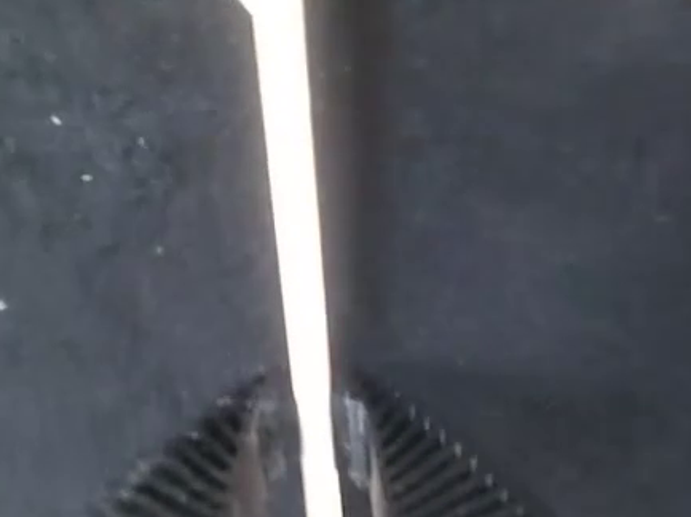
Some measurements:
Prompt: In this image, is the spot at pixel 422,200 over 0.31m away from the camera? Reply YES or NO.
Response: NO

